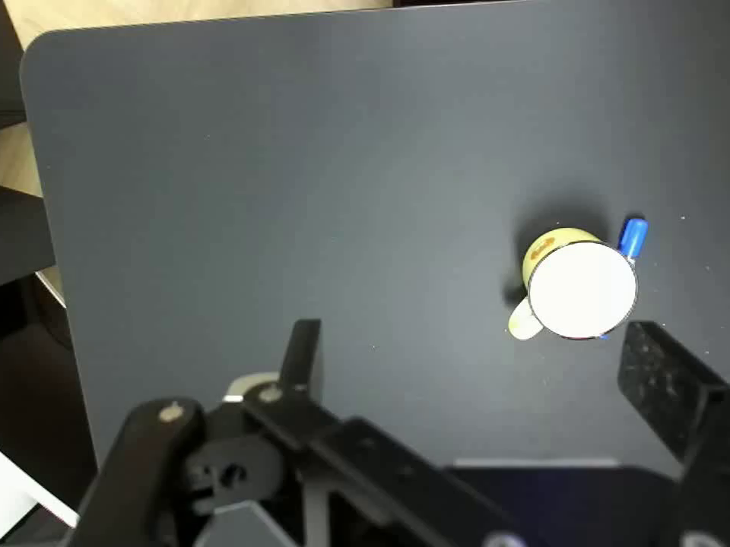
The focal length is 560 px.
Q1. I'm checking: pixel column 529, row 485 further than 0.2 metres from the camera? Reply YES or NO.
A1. NO

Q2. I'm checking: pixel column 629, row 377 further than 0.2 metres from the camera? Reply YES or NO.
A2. NO

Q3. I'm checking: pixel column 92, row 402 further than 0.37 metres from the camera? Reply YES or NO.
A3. YES

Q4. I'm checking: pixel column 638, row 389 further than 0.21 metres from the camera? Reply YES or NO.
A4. NO

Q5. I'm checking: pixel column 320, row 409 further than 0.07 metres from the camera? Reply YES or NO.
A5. YES

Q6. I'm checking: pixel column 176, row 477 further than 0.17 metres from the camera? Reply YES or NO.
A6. NO

